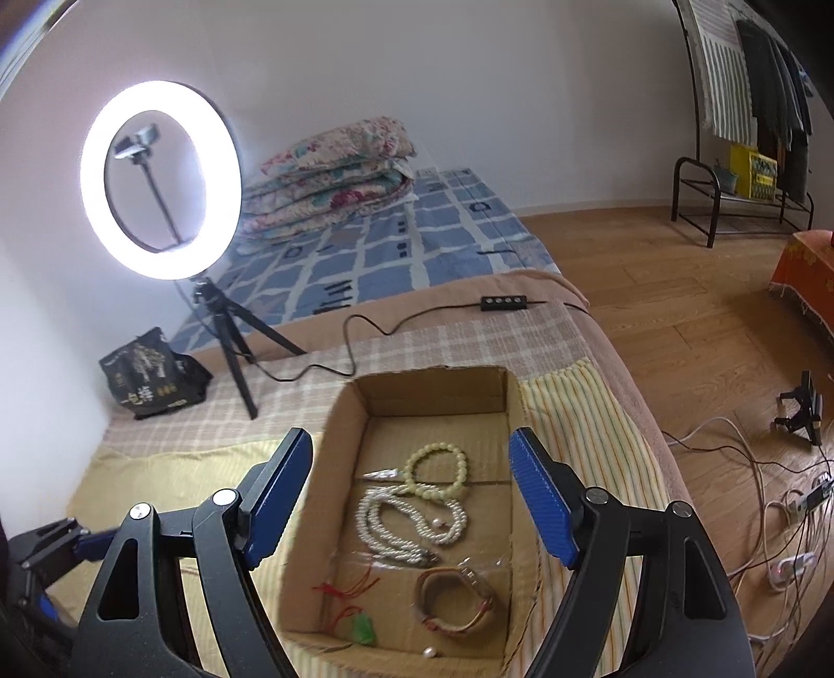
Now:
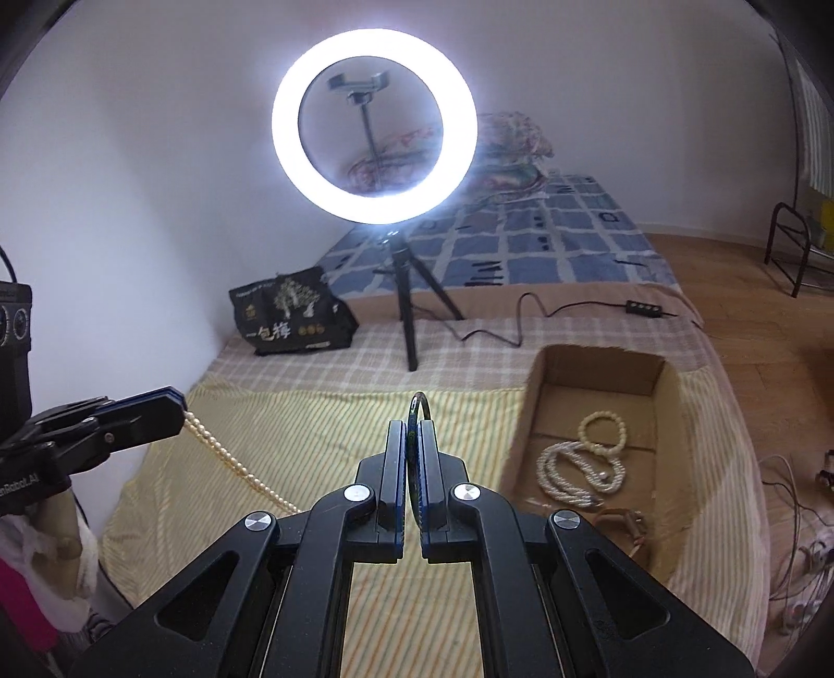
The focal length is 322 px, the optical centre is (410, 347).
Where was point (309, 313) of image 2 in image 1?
[161, 374]
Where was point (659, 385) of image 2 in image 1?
[509, 399]
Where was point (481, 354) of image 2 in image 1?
[312, 392]
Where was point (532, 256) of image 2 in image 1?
[386, 267]
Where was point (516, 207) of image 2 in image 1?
[381, 216]
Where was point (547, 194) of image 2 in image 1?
[417, 195]
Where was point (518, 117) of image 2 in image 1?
[380, 121]
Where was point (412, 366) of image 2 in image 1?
[253, 414]
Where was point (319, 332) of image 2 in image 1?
[174, 391]
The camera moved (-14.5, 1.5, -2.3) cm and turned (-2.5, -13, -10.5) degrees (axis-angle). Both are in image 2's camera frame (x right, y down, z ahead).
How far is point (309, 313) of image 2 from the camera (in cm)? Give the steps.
In image 1: (161, 374)
Lens distortion: too large to triangulate
Depth ≈ 53.9 cm
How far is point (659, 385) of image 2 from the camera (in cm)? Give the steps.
In image 1: (509, 399)
Lens distortion: too large to triangulate
Depth ≈ 29.5 cm
